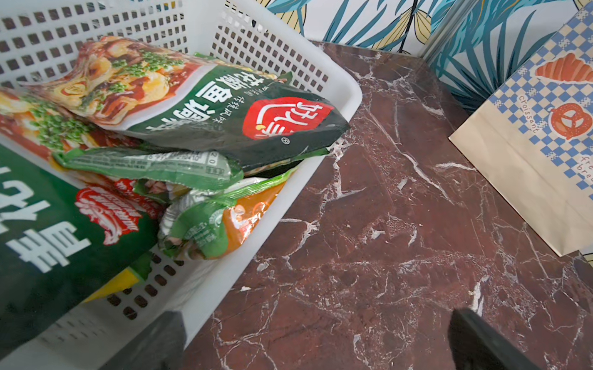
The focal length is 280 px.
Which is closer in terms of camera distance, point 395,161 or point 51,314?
point 51,314

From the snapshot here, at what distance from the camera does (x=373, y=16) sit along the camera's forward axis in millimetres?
623

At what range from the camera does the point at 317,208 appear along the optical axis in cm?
35.3

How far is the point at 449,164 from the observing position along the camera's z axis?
51.2 centimetres

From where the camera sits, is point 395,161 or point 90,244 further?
point 395,161

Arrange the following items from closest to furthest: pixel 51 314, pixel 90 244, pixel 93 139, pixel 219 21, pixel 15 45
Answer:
pixel 51 314 < pixel 90 244 < pixel 93 139 < pixel 15 45 < pixel 219 21

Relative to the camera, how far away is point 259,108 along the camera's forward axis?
0.778 ft

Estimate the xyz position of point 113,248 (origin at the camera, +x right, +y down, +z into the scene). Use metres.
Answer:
(-0.102, 0.032, 0.167)

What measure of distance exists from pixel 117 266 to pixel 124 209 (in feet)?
0.121

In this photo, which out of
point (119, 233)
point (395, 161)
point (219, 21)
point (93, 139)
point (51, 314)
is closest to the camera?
point (51, 314)

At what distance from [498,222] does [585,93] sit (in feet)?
0.741

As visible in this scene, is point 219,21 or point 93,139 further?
point 219,21

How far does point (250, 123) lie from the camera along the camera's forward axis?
8.86 inches

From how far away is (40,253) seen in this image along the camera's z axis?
135mm

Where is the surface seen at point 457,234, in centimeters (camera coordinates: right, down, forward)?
(25.0, 7.0, 42.0)

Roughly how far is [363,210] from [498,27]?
620 mm

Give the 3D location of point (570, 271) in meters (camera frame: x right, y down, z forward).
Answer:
(0.492, 0.144, 0.477)

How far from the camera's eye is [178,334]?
99 millimetres

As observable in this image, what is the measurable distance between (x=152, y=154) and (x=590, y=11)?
0.576 metres

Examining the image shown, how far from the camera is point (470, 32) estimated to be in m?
0.686

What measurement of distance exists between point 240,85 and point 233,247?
14.8 centimetres

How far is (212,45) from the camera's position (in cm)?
38.7

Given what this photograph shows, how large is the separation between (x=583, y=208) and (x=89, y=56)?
2.286 ft
